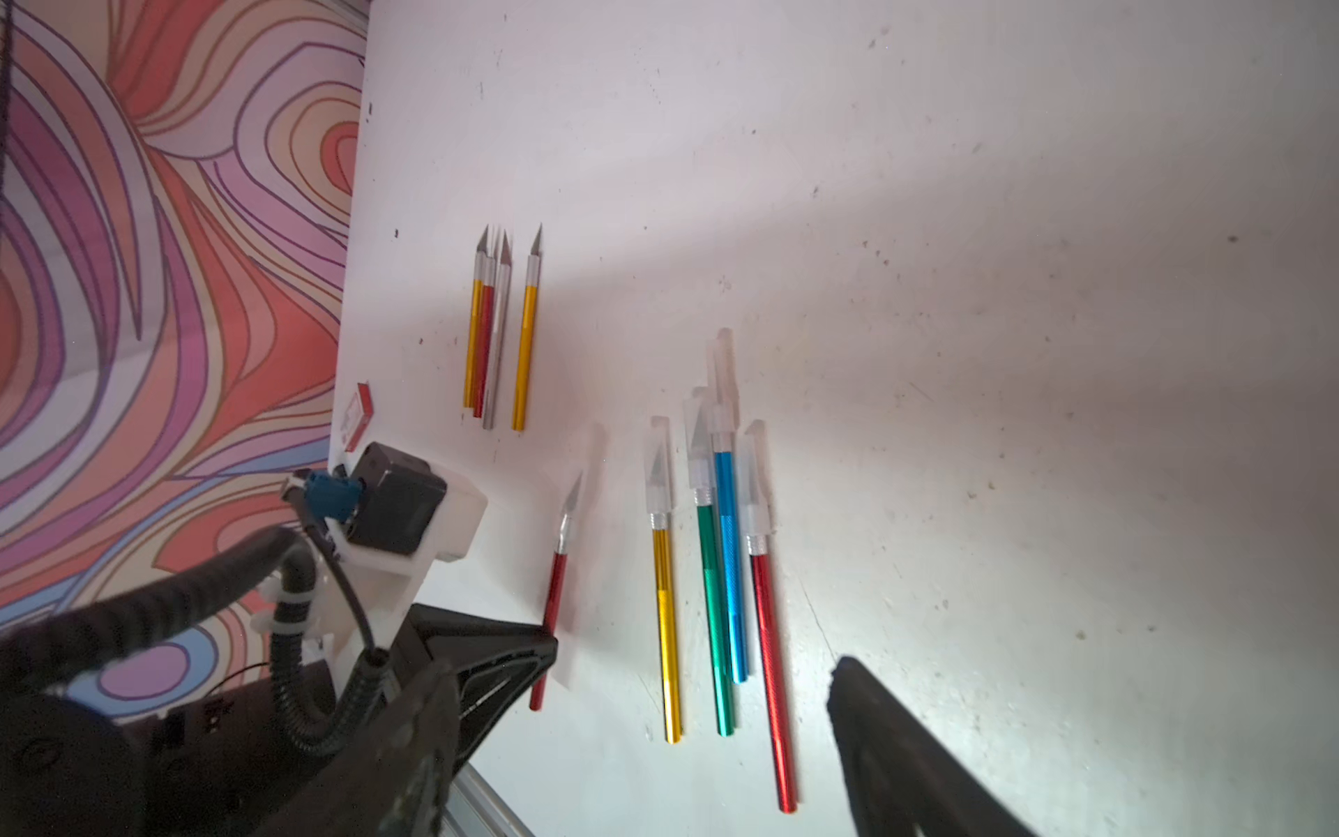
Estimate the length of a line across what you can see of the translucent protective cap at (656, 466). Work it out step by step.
Real size ≈ 4.8 cm
Edge pixels: (655, 417), (658, 515)
Size in the image = √((658 - 655)² + (515 - 417)²) = 98 px
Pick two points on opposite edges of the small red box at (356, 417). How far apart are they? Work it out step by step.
Real size ≈ 6.5 cm
Edge pixels: (345, 443), (369, 389)
Size in the image = √((369 - 345)² + (443 - 389)²) = 59 px
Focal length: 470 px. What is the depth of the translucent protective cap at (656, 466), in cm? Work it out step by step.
Depth = focal length · real size / size in the image = 470 · 4.8 / 98 = 23.0 cm
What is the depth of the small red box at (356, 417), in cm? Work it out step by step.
Depth = focal length · real size / size in the image = 470 · 6.5 / 59 = 51.8 cm
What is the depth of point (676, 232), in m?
0.25
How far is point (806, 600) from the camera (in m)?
0.19
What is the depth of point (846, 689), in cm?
9.2
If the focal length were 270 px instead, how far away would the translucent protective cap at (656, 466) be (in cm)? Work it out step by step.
Depth = focal length · real size / size in the image = 270 · 4.8 / 98 = 13.2 cm
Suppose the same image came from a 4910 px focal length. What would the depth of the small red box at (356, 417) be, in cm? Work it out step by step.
Depth = focal length · real size / size in the image = 4910 · 6.5 / 59 = 540.9 cm
